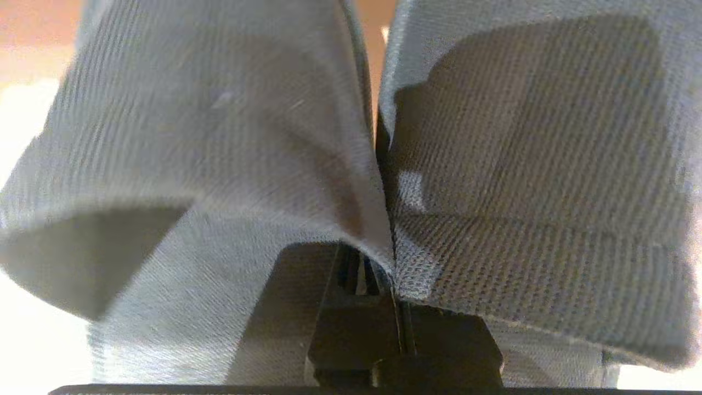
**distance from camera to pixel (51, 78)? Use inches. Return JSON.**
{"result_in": 8.0}

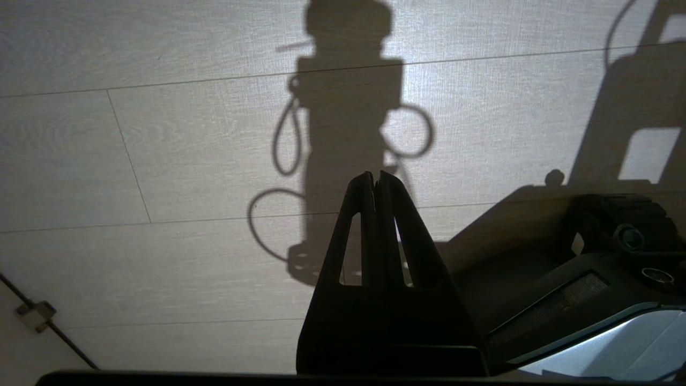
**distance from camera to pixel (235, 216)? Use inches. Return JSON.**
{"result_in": 20.3}

